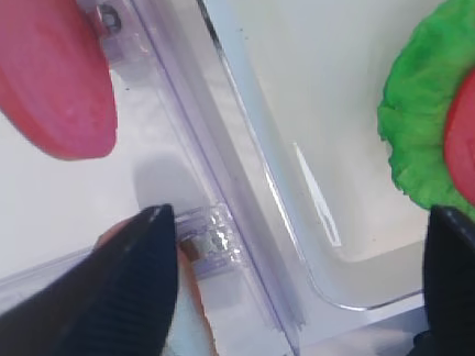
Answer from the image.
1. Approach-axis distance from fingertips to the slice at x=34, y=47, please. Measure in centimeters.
4 cm
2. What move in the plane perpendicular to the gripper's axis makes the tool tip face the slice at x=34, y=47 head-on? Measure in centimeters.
left: 7 cm, then up: 3 cm
